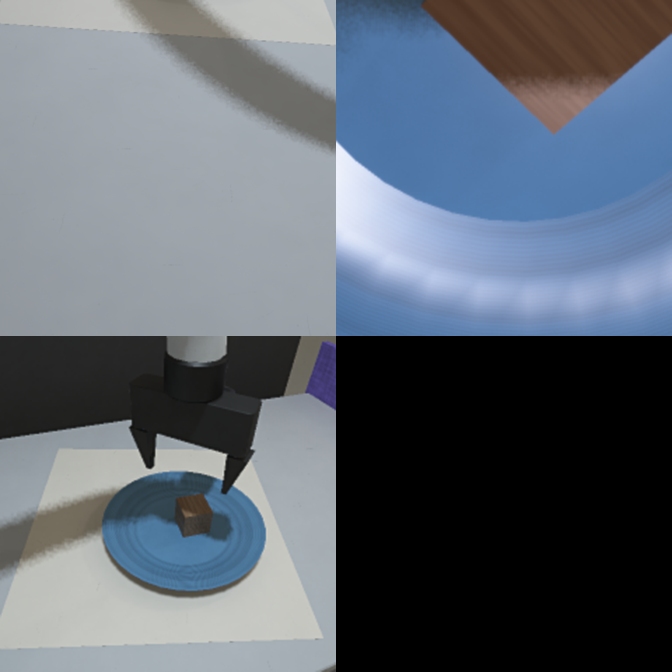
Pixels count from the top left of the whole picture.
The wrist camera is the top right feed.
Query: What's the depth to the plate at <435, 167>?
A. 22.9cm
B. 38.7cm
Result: A. 22.9cm
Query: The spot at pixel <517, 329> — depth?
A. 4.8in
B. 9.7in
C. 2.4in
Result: B. 9.7in
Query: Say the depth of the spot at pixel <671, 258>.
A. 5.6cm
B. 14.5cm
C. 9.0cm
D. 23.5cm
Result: D. 23.5cm
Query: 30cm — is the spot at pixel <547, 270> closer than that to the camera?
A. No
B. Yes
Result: B. Yes
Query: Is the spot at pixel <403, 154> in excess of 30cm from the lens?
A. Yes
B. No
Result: B. No
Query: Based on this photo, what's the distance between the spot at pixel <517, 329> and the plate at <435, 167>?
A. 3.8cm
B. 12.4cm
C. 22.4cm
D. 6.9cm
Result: D. 6.9cm
